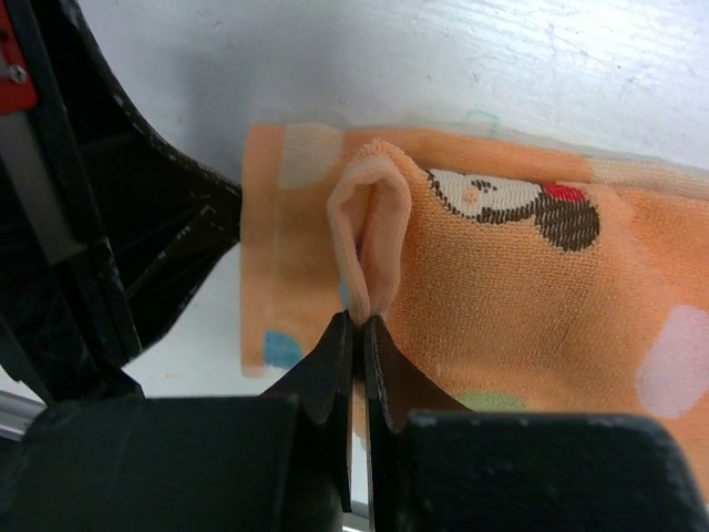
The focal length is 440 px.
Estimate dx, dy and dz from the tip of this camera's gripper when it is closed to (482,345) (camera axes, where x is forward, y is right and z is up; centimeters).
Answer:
(1.5, 4.6, -0.9)

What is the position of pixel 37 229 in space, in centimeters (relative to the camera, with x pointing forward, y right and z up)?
(7.6, -5.8, 0.8)

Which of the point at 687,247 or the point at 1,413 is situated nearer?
the point at 687,247

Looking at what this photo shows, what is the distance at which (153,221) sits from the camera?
0.126 meters

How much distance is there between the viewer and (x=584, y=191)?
151 millimetres

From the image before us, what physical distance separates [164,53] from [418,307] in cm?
13.4

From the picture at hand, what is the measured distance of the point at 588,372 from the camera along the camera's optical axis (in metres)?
0.166

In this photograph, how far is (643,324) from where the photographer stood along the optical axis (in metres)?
0.159

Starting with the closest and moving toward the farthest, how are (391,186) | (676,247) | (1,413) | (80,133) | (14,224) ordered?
1. (14,224)
2. (80,133)
3. (391,186)
4. (676,247)
5. (1,413)

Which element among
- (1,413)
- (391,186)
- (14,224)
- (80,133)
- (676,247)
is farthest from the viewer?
(1,413)

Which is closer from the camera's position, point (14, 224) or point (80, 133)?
point (14, 224)

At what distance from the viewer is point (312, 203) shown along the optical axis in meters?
0.161

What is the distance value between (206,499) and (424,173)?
0.128 meters

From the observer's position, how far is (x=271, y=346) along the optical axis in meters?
0.203

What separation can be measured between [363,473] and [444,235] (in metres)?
0.166

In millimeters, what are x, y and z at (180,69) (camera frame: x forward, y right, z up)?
(164, -70, 77)

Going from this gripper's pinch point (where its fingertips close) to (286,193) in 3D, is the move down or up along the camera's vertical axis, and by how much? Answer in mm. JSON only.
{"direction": "up", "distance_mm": 47}

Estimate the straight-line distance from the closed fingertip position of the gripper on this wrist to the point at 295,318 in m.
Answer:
0.053

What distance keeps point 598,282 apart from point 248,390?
17.7 cm

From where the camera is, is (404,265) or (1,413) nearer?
(404,265)

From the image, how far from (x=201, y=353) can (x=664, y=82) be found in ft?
0.752

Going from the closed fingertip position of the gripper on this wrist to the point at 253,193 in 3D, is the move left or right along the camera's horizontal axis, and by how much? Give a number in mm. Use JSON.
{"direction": "left", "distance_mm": 39}

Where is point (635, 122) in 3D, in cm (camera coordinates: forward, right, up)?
(15.2, 9.6, 5.3)

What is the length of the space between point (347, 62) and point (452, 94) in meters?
0.039

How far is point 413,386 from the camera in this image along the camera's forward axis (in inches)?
3.41

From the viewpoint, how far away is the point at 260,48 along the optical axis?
157mm

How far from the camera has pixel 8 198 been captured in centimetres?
6.7
